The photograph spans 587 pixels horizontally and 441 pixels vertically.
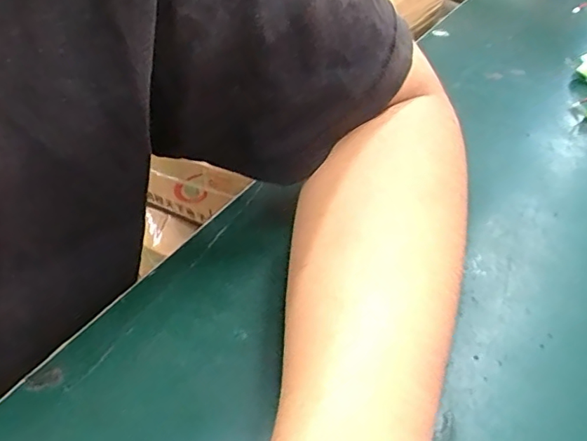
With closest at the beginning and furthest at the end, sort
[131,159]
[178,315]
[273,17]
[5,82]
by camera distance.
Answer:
[5,82]
[273,17]
[131,159]
[178,315]

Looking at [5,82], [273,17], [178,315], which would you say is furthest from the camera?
[178,315]

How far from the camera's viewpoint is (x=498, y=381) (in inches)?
9.60

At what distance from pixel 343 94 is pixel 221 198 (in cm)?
41.3

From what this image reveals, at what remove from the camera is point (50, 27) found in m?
0.184

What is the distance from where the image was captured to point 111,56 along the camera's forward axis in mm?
198

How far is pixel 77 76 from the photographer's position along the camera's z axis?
20.0 cm

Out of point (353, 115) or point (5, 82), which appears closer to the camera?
point (5, 82)

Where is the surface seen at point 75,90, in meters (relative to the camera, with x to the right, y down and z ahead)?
(-0.085, -0.051, 0.202)

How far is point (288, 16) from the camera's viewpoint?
214 millimetres

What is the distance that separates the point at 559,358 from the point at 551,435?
44 millimetres

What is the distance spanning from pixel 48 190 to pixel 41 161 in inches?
0.64

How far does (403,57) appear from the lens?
10.10 inches

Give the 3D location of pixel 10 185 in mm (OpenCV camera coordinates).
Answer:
(-118, -15, 217)

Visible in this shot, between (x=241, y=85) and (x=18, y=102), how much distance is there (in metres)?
0.088

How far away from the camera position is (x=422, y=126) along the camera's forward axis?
26.2cm

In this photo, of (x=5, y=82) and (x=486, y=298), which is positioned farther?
(x=486, y=298)

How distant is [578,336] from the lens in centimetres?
26.3

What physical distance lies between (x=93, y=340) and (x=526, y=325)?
0.218m

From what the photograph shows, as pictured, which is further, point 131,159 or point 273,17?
point 131,159

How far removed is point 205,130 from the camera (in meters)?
0.247

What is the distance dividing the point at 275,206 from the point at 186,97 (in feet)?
0.320

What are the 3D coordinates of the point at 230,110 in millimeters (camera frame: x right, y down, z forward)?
(-29, -50, 237)
